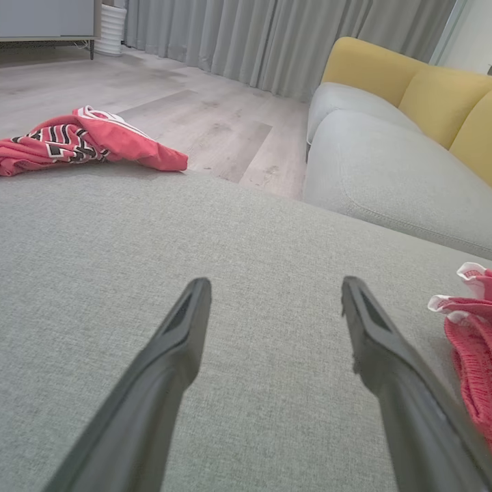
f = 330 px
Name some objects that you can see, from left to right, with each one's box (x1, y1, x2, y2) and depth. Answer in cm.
1. white basket: [94, 5, 126, 56], 258.1 cm
2. gray curtain: [125, 0, 455, 100], 325.2 cm

